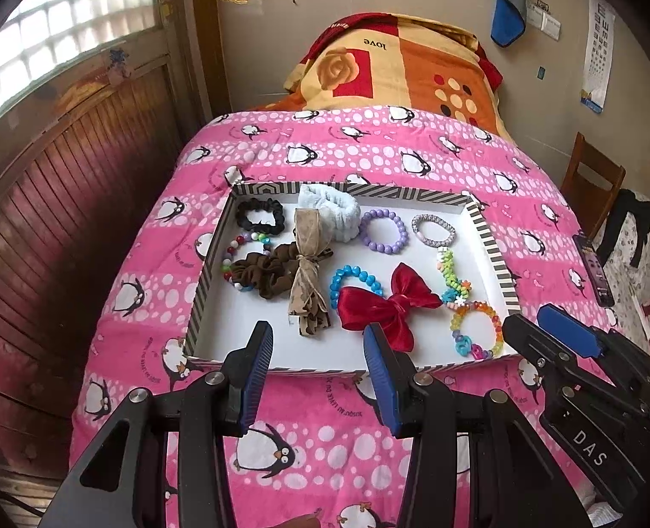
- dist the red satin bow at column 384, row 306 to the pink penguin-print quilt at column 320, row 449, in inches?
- 5.6 in
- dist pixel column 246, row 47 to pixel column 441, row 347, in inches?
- 33.8 in
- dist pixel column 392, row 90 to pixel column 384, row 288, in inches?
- 18.0 in
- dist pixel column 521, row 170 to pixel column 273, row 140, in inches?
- 20.3 in
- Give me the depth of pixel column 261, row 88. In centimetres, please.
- 67.0 cm
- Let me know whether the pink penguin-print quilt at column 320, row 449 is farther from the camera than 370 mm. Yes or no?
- no
